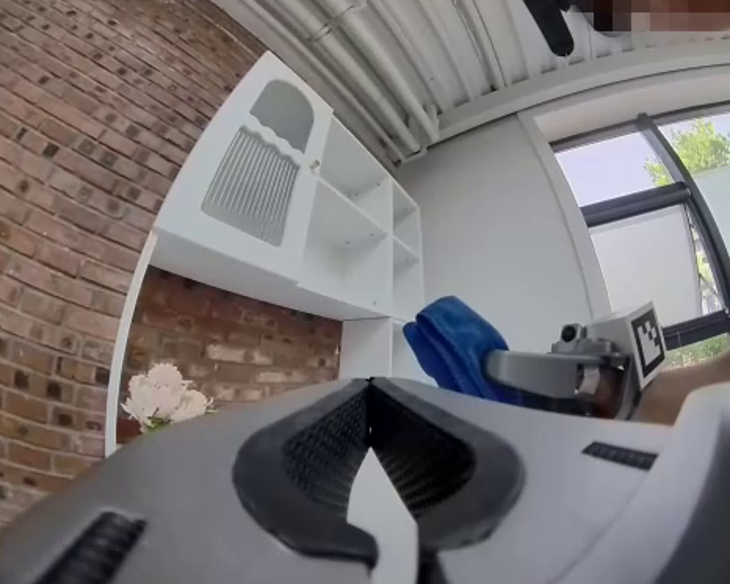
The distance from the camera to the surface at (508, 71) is 44.6 inches.
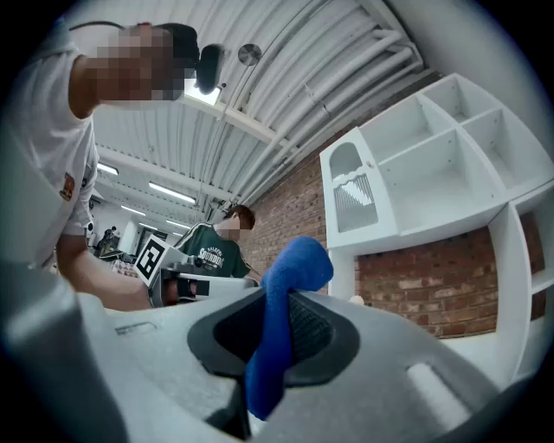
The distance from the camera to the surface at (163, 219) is 147.5 inches.
